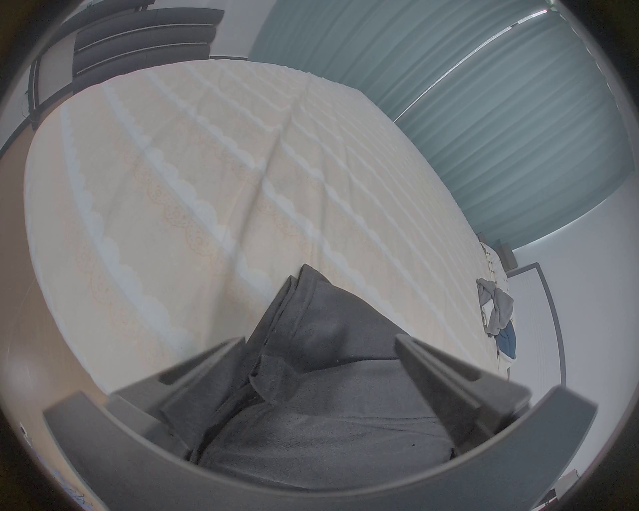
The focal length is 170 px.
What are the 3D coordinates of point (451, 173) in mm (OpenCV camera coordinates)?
(1111, -692, 1139)

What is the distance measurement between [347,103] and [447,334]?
0.75 metres

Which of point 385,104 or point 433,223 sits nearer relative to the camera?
point 433,223

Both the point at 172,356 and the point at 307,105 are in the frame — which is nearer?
the point at 172,356

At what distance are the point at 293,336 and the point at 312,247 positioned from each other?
0.09 m

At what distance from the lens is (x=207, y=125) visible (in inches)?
6.03

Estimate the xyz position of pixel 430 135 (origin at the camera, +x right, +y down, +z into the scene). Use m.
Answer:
(0.883, -0.945, 1.035)

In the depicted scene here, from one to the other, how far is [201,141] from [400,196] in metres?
0.37

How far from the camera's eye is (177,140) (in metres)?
0.13

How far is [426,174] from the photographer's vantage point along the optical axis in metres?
0.69

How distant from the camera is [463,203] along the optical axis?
4.045ft

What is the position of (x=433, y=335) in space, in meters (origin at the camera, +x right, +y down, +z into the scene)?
(0.191, 0.132, 0.239)

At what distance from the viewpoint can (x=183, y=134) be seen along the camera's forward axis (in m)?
0.13

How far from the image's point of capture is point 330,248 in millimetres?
186

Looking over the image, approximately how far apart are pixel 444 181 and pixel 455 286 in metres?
1.33

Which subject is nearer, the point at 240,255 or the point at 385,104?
the point at 240,255

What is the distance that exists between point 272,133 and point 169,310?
0.24 meters

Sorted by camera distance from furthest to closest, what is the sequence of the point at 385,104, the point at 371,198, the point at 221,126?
the point at 385,104 > the point at 371,198 > the point at 221,126

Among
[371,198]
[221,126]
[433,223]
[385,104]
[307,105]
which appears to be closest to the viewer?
[221,126]

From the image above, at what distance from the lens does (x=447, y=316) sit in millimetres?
289

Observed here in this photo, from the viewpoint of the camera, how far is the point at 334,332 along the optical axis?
134mm

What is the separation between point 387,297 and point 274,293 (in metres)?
0.15

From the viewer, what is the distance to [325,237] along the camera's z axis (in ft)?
0.62
